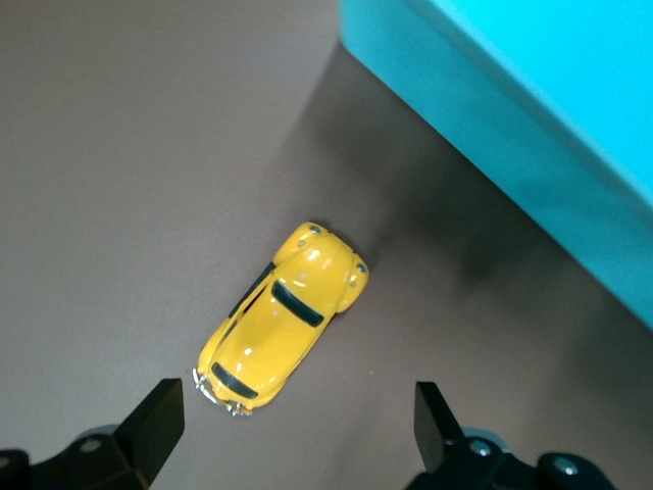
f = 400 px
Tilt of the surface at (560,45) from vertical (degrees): 90°
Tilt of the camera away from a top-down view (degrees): 3°
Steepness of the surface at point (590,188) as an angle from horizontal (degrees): 83°
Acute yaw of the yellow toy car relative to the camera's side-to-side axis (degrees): 49°
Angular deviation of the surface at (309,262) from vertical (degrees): 76°
